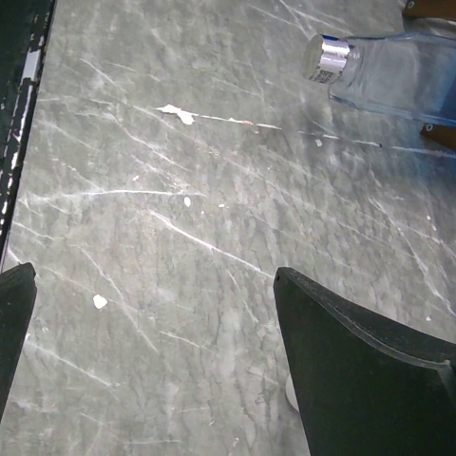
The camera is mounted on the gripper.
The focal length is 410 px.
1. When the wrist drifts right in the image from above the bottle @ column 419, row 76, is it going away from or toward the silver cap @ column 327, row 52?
away from
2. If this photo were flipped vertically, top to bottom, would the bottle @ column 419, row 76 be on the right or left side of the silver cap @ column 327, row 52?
right
